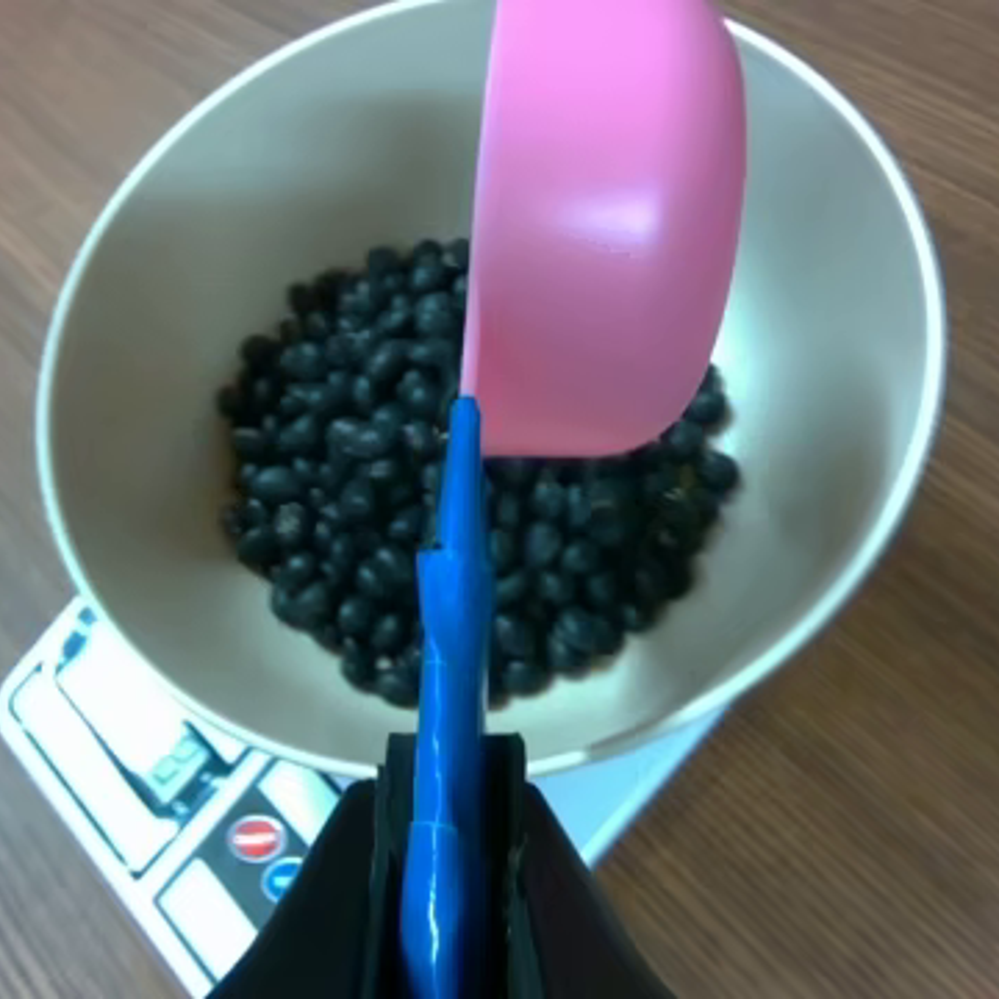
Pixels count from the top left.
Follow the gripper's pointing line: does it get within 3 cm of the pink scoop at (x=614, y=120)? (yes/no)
No
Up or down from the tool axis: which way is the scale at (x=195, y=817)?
down
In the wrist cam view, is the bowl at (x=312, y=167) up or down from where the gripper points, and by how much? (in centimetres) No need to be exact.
up: 5
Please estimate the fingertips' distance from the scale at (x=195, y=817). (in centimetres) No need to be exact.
16
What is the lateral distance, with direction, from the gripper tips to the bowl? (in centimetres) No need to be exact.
left: 3
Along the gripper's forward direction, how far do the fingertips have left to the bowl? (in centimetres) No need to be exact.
16
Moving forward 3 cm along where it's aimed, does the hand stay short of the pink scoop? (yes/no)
Yes
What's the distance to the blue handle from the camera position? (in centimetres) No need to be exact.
7
